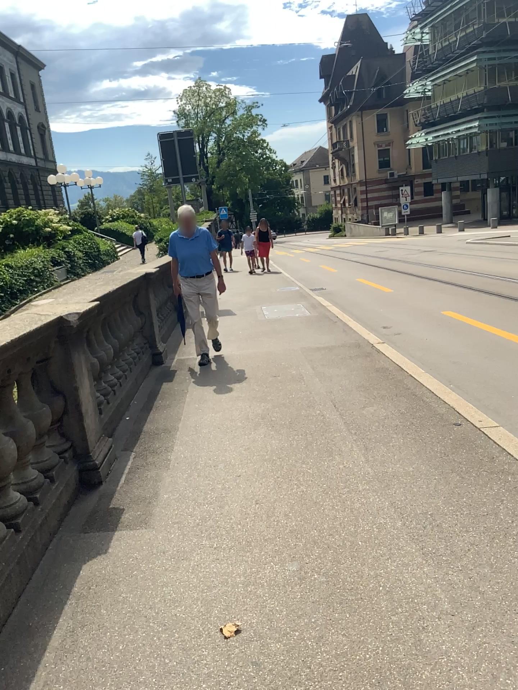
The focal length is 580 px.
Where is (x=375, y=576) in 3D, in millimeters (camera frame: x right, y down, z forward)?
(476, 973, 2340)

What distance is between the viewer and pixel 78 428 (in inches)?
136

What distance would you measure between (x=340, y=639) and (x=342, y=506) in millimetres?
953

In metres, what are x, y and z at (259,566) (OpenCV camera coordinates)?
(0.01, 0.98, 2.48)

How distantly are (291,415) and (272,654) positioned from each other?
2.45 m

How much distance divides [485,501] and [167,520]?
1.59m

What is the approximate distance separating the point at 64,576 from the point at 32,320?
1217 mm

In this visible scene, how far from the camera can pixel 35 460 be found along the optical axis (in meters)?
2.88

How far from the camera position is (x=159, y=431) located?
422 cm

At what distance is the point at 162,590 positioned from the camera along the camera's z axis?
7.71 ft

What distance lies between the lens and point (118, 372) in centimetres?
490

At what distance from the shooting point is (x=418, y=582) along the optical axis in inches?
90.0

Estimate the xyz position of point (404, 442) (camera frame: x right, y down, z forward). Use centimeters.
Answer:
(94, 67, 368)

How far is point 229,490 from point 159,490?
0.40 metres

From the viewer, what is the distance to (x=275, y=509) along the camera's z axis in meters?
2.96

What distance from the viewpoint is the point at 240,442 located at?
12.8 feet

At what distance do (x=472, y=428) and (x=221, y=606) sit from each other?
7.22ft

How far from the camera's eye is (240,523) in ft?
9.36
